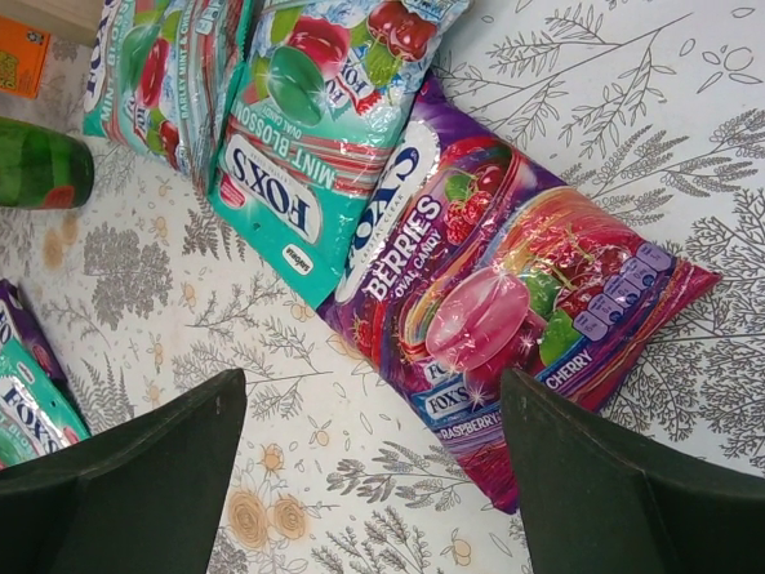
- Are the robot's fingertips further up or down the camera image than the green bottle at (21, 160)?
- down
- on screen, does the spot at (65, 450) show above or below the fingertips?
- below
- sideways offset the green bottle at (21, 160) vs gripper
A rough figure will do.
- 27 cm left
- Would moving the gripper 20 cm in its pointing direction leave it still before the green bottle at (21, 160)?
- yep
